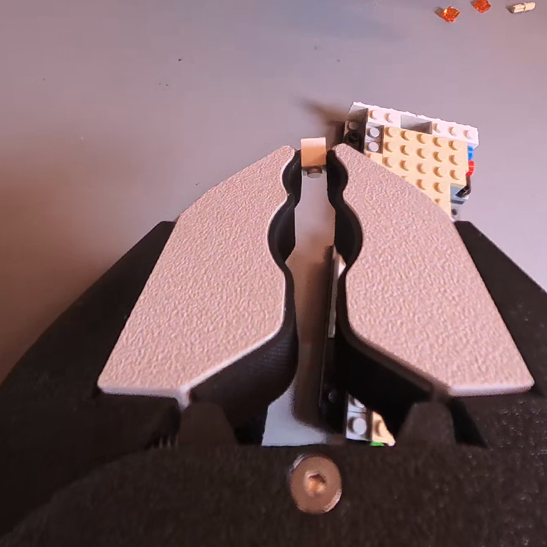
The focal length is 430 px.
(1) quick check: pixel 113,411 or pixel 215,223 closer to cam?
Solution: Pixel 113,411 is closest.
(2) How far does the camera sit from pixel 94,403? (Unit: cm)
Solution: Looks like 7.0 centimetres.
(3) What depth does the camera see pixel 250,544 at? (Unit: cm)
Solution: That's 5.3 centimetres.
